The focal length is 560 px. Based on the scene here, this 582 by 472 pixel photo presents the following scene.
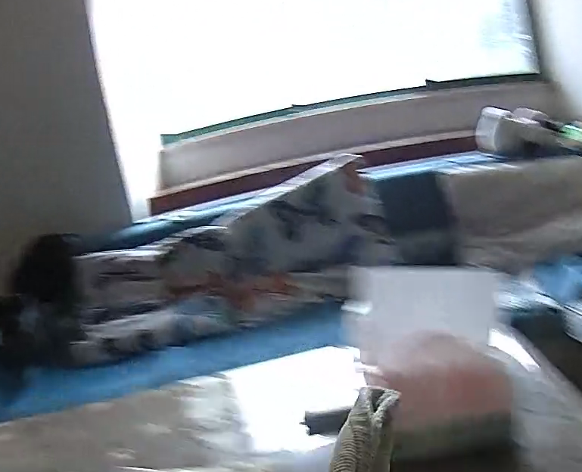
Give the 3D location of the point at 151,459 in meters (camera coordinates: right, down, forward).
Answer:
(-0.135, 0.204, 0.486)

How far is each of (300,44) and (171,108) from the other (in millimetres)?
746

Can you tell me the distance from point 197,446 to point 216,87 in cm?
261.5

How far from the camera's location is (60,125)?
2.16 m

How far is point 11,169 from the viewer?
85.55 inches

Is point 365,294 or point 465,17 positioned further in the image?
point 465,17

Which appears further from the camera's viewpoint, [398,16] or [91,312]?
[398,16]

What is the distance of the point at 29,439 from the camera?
1.931 feet

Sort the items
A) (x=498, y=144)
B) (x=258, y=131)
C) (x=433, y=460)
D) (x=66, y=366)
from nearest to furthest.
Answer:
(x=433, y=460)
(x=66, y=366)
(x=498, y=144)
(x=258, y=131)

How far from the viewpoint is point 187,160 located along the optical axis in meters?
2.79

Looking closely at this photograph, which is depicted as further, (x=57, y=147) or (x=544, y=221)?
(x=57, y=147)

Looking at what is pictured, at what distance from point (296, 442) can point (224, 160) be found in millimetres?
2411

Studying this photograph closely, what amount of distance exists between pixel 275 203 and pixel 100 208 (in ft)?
2.45

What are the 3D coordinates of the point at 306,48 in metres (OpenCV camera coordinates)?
(0.067, -0.997, 2.862)

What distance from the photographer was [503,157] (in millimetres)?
2124

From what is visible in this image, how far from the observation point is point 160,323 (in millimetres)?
1832

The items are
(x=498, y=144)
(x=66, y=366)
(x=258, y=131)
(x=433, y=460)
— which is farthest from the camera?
(x=258, y=131)

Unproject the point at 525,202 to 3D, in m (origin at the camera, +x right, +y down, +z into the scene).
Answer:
(0.843, -0.149, 1.927)

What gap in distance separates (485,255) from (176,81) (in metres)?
1.86

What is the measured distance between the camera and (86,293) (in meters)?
2.01

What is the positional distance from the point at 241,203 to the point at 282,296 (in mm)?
486

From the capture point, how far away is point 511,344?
54.7 centimetres

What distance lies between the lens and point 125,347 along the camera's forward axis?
71.40 inches
